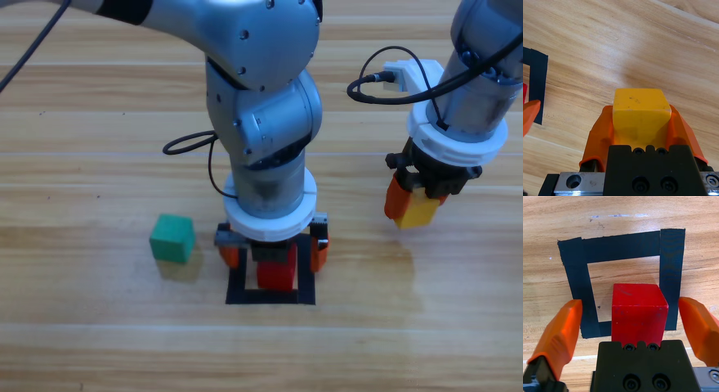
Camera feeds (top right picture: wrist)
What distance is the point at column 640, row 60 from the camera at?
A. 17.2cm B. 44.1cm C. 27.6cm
A. 17.2cm
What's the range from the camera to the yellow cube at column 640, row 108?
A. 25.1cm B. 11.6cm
B. 11.6cm
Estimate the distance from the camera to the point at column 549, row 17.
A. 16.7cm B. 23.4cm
A. 16.7cm
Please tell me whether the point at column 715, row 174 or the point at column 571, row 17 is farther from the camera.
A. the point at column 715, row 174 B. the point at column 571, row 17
B. the point at column 571, row 17
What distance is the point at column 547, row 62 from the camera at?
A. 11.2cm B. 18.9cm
B. 18.9cm
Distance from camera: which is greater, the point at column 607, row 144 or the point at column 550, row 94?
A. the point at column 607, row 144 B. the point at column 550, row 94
B. the point at column 550, row 94
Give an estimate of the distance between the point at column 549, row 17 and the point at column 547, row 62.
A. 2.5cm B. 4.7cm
B. 4.7cm
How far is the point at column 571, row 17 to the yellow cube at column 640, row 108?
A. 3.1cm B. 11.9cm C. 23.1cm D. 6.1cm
B. 11.9cm
